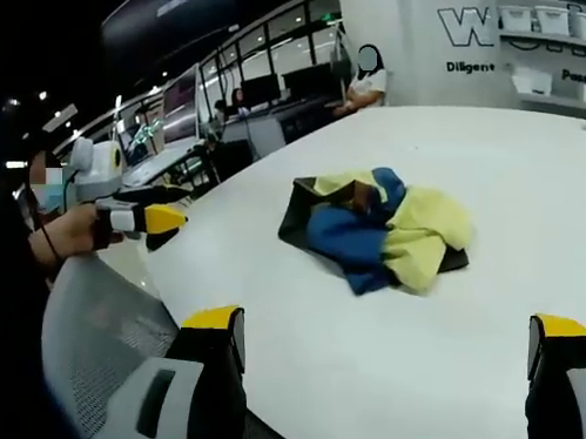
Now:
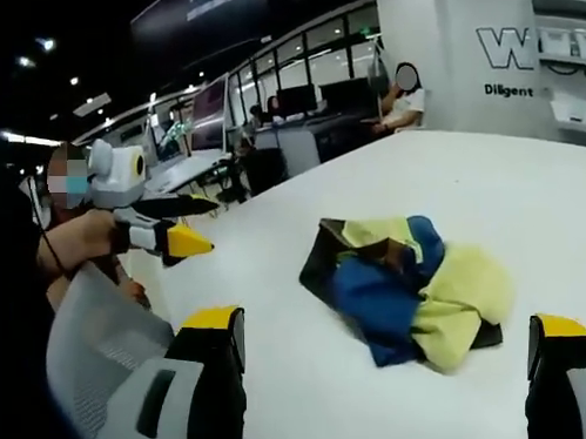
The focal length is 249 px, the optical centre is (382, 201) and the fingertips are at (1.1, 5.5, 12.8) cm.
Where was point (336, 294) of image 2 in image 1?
[312, 237]
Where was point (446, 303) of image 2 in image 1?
[412, 230]
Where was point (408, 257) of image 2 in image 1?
[373, 197]
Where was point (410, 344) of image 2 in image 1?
[383, 269]
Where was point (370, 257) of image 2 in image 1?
[340, 202]
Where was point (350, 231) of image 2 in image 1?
[321, 185]
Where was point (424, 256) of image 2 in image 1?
[388, 196]
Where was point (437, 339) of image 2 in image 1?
[407, 261]
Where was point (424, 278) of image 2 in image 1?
[389, 213]
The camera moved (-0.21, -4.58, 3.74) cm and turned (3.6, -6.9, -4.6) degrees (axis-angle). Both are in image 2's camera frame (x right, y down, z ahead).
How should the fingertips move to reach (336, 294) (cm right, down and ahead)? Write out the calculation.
Match in image 1: (312, 237)
Lens distortion: too large to triangulate
Depth ≈ 24.7 cm
Right of the camera ≈ -4.8 cm
Down from the camera ≈ 9.7 cm
From the fingertips = (right, down, depth) - fingertips = (-4.8, 9.7, 24.7) - (1.1, 5.5, 12.8) = (-5.9, 4.2, 11.9) cm
Between the fingers? no
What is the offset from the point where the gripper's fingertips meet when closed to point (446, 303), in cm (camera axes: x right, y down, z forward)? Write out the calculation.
Match in image 1: (412, 230)
Lens distortion: too large to triangulate
Depth ≈ 21.8 cm
Right of the camera ≈ 6.2 cm
Down from the camera ≈ 9.7 cm
From the fingertips = (right, down, depth) - fingertips = (6.2, 9.7, 21.8) - (1.1, 5.5, 12.8) = (5.1, 4.2, 9.0) cm
Between the fingers? no
